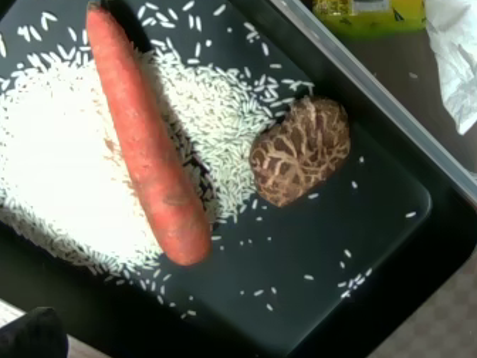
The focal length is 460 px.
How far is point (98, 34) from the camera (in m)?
0.20
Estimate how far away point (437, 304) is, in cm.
32.3
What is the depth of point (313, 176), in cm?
24.3
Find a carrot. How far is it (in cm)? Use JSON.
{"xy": [172, 206], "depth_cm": 23.0}
